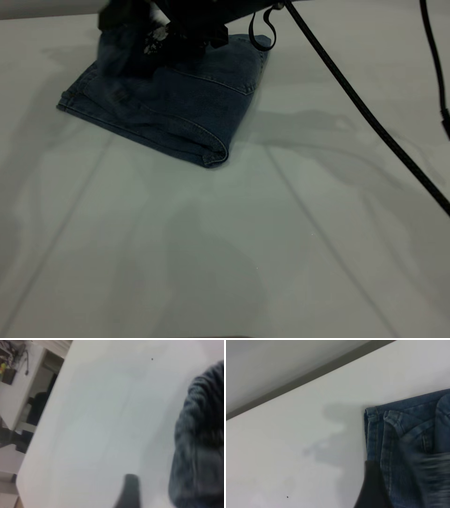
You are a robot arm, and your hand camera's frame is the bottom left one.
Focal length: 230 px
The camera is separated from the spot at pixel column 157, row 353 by 368 mm.
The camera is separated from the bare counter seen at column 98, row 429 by 433 mm.
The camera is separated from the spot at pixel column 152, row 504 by 289 mm.
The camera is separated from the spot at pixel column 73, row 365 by 619 mm.
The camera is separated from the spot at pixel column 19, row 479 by 688 mm.
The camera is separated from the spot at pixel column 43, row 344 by 768 mm.
